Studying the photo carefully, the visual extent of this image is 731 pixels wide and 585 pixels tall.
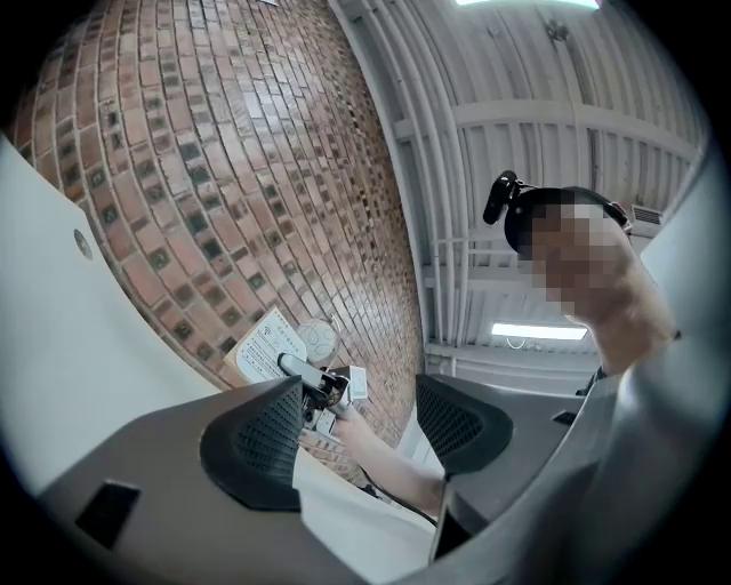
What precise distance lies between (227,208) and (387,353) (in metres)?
1.359

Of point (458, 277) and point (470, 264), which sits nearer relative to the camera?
point (458, 277)

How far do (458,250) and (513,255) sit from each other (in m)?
0.792

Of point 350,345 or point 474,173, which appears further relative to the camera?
point 474,173

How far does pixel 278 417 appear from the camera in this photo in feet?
0.204

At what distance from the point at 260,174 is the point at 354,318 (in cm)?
75.1

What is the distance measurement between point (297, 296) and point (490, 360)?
3162 millimetres

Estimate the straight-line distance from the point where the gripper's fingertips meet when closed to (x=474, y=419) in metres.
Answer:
0.071

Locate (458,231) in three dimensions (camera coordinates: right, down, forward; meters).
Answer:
(0.922, -0.562, 1.466)

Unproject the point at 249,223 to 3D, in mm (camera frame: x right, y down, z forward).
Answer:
(-323, -194, 429)

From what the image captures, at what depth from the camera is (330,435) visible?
0.793 feet

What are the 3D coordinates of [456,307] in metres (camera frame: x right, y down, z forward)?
(1.234, 0.229, 2.074)

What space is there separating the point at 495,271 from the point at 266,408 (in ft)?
7.927

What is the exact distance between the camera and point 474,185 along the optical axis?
4.645 feet

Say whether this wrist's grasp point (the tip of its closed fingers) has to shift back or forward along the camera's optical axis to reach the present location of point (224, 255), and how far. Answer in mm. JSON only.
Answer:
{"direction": "forward", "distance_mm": 271}

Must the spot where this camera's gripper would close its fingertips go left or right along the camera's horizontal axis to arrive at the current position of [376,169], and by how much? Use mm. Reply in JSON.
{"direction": "right", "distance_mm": 90}

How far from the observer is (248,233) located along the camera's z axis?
42.9 cm

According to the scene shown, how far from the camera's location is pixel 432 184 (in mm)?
1298

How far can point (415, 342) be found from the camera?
2.070 metres

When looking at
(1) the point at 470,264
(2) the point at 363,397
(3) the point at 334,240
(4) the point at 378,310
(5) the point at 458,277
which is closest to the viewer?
(2) the point at 363,397

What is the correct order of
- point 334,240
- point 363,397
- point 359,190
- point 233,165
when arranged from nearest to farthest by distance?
point 363,397, point 233,165, point 334,240, point 359,190

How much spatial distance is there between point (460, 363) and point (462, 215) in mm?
2500

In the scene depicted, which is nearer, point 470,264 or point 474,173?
point 474,173

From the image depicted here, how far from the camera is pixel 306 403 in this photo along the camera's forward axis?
275mm

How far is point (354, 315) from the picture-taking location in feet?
2.979

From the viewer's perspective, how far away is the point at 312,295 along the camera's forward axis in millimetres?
655

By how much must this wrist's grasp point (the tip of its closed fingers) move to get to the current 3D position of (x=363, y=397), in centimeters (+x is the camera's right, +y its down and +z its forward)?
(-0.3, 16.4, 20.8)
